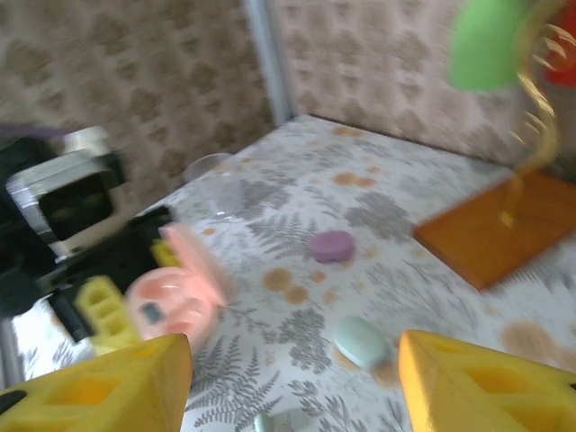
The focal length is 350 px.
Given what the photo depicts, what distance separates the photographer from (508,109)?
52.0cm

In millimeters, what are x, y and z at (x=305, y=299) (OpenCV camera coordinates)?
(19, 106, 448)

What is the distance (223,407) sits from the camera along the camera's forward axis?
366 mm

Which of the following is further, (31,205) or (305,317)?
(305,317)

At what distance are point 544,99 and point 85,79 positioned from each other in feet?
2.271

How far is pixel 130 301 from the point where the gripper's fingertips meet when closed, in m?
0.140

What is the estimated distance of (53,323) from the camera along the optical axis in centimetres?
51.5

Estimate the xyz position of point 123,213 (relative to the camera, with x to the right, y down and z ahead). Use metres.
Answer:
(-0.119, -0.001, 0.250)

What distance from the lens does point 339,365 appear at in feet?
1.223

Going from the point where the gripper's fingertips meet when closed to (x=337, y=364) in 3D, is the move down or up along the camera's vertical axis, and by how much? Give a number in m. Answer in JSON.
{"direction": "down", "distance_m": 0.123}

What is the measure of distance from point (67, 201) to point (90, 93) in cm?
55.4

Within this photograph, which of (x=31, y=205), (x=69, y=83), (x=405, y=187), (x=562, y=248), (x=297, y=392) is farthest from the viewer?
(x=69, y=83)

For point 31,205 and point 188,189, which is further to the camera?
point 188,189

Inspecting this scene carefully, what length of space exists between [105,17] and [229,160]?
1.094 feet

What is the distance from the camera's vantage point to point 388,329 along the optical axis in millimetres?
391

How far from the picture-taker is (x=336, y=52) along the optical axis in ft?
2.332

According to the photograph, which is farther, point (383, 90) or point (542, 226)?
point (383, 90)

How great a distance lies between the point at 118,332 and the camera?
0.196m

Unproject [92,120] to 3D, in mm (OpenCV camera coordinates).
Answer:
(-373, -180, 655)

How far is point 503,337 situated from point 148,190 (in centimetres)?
70.1

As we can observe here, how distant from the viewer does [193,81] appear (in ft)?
2.467

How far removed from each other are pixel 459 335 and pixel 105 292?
340mm

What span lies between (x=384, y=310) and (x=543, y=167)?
1.121 feet

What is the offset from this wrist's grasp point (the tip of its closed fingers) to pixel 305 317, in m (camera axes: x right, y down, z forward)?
(0.017, 0.088, 0.335)

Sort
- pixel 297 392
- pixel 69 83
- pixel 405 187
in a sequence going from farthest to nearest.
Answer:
pixel 69 83 → pixel 405 187 → pixel 297 392

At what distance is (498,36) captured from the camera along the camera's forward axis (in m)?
0.370

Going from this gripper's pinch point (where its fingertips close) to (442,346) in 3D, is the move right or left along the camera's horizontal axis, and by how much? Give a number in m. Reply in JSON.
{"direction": "right", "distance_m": 0.034}
